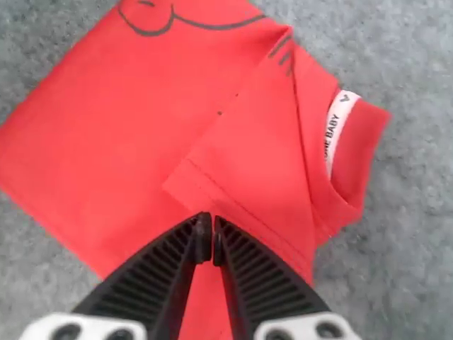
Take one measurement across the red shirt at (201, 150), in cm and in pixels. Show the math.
Physical size ≈ 16.2 cm
Opposite edges: (96, 271), (295, 43)
Size in pixels = √((295 − 96)² + (271 − 43)²) = 303 px
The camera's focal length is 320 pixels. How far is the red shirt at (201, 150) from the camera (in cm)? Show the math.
Distance = focal length × physical size ÷ size in pixels = 320 × 16.2 ÷ 303 = 17.1 cm
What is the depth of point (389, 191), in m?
0.194
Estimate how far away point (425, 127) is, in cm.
19.9
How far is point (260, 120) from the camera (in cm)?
17.8
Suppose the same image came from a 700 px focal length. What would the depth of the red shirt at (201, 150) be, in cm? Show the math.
Distance = focal length × physical size ÷ size in pixels = 700 × 16.2 ÷ 303 = 37.4 cm
